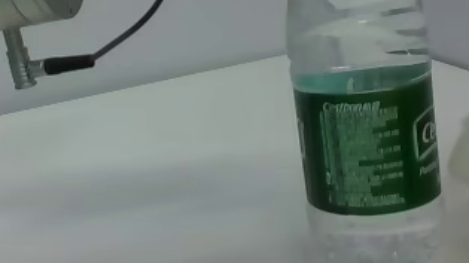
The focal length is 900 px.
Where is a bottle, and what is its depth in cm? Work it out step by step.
Location: (356, 37)
Edges: (297, 107), (432, 95)
Size in the image = sqrt((432 - 297)^2 + (107 - 95)^2) = 136 px
Physical size ≈ 5.9 cm
Distance from the camera = focal length * physical size / size in the image = 900 * 5.9 / 136 = 39.0 cm
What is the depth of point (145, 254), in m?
0.51
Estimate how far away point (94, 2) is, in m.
0.84
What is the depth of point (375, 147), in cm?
39.2
